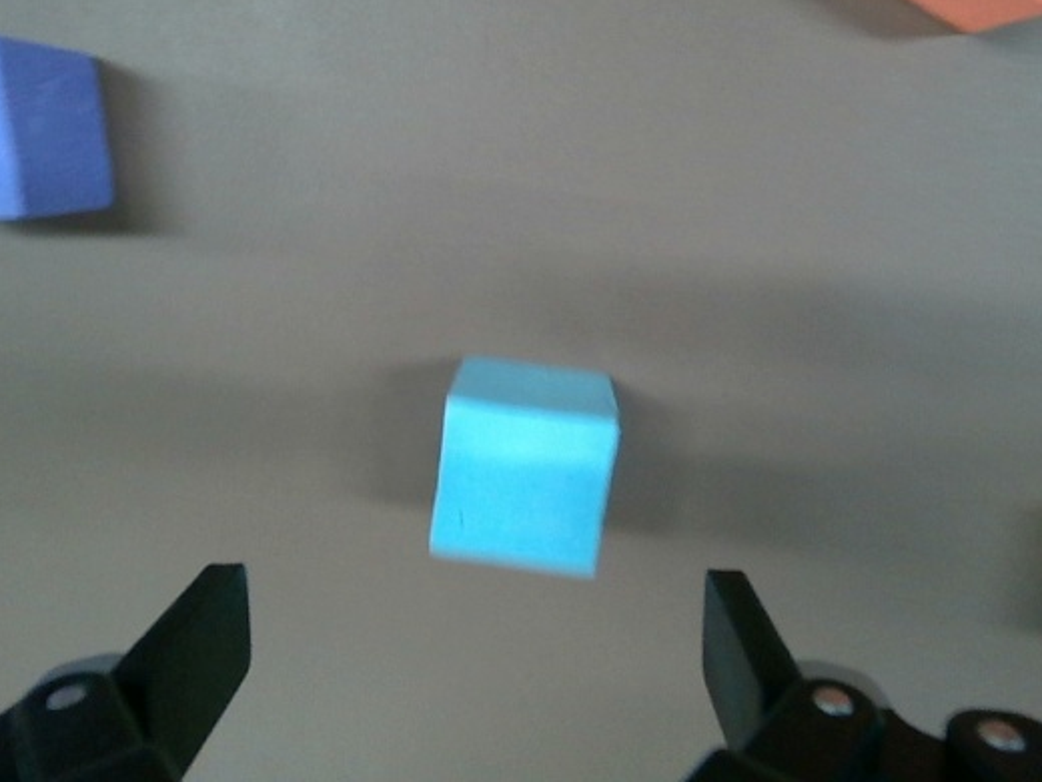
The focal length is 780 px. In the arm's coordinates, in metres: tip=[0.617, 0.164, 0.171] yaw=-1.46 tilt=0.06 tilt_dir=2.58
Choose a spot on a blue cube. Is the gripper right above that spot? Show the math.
Blue cube: at (532, 430)
Going straight down, the gripper lands at: (513, 417)
Gap right in the image: about 0.007 m
Gap up in the image: about -0.005 m
Image right, in the arm's axes = (cos(yaw), sin(yaw)) = (cos(-1.46), sin(-1.46)) = (0.111, -0.994)
Image up, in the arm's axes = (-sin(yaw), cos(yaw)) = (0.994, 0.111)
Move = gap right * image right + gap up * image up = 0.007 * (0.111, -0.994) + (-0.005) * (0.994, 0.111) = (-0.004, -0.008) m
New position = tip + move = (0.617, 0.164) + (-0.004, -0.008) = (0.613, 0.156) m
Length of the move = sqrt((-0.004)^2 + (-0.008)^2) = 0.009 m
Lined up (within 0.02 m)? 0.009 < 0.02, so yes
